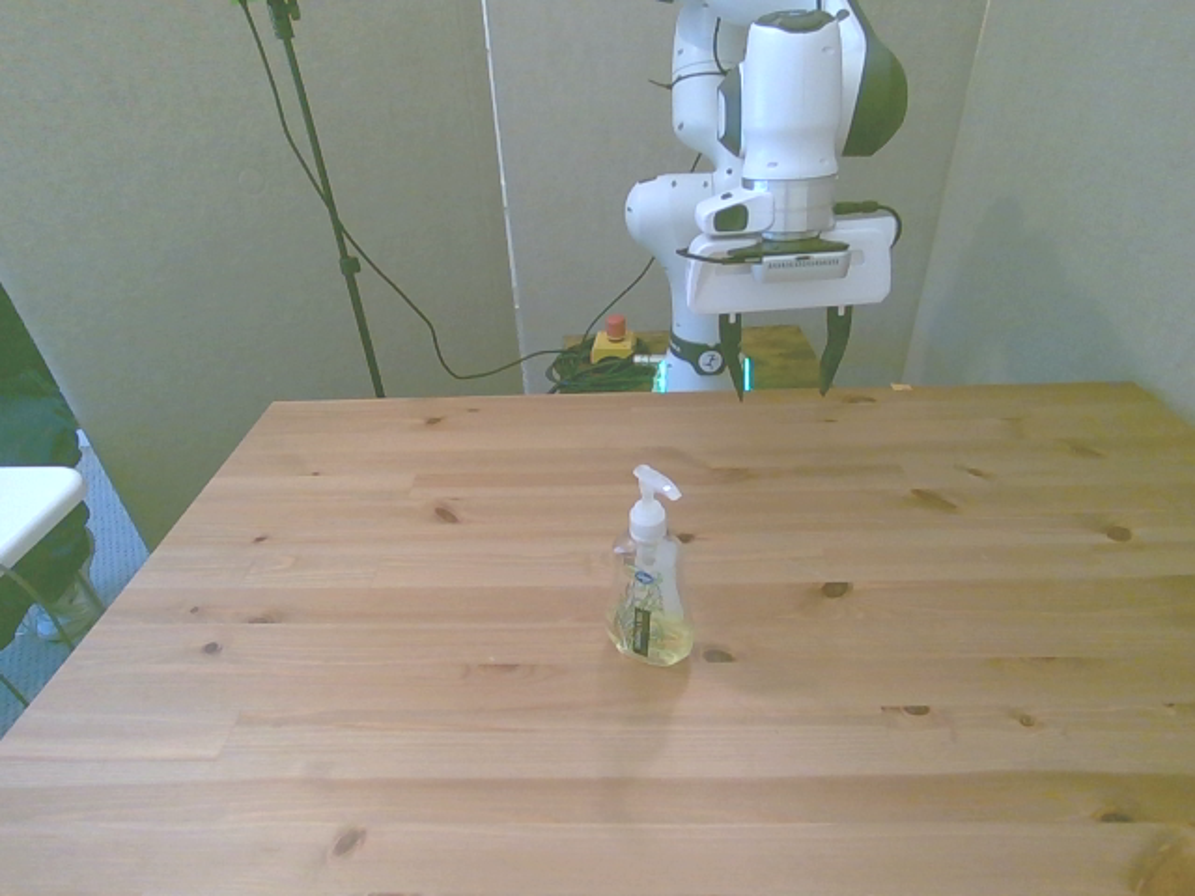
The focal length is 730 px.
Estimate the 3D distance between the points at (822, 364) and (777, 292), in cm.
10.0
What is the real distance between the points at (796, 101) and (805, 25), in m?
0.058
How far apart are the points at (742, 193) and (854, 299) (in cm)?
15.0
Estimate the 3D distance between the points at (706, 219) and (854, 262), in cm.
15.0
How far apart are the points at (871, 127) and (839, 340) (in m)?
0.201
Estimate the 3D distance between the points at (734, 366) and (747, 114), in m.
0.236
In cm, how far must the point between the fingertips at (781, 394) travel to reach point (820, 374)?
4.5
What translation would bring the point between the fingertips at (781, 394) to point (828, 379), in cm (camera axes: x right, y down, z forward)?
4.3, -1.4, -2.1
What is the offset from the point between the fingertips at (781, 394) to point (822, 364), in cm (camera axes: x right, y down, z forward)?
3.8, -2.9, -1.9
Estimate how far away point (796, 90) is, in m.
0.607
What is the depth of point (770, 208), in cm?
65.3
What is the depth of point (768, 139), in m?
0.634
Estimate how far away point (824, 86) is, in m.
0.609
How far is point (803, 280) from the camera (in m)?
0.703
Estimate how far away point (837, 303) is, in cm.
71.3
